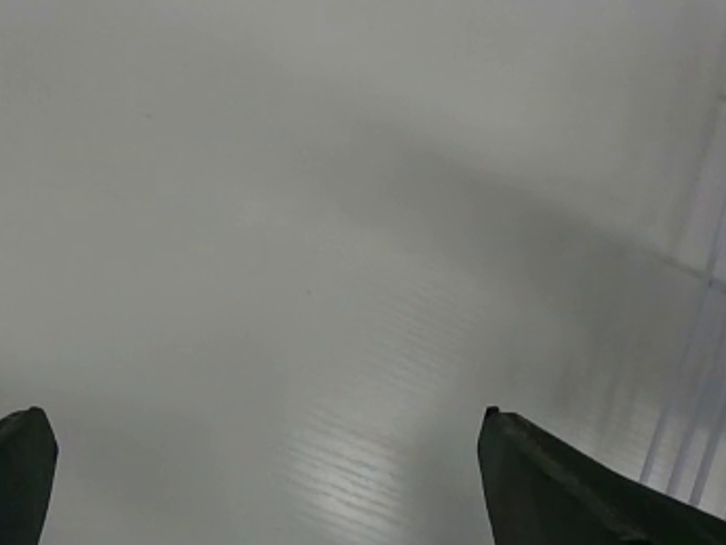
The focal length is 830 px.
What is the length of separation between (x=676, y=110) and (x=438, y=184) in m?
0.134

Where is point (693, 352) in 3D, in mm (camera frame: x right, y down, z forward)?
(158, 39, 407)

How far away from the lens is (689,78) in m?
0.440

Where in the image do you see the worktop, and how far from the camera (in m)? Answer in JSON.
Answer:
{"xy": [251, 139], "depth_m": 0.383}

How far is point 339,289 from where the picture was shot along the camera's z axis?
37.6 centimetres

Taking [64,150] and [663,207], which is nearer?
[64,150]

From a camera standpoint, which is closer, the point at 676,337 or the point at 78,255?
the point at 78,255

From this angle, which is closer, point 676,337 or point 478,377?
point 478,377

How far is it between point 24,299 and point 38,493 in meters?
0.225

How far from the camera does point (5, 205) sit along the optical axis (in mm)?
353

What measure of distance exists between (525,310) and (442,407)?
0.201 ft

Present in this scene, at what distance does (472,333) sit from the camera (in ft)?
1.262

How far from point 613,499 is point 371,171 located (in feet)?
0.992

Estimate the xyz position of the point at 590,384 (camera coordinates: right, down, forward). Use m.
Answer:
(0.106, 0.053, 0.392)

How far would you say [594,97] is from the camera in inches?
16.76

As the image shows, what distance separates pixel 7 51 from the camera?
0.368 metres

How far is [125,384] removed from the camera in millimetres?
347

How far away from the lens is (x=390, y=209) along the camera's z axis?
390mm
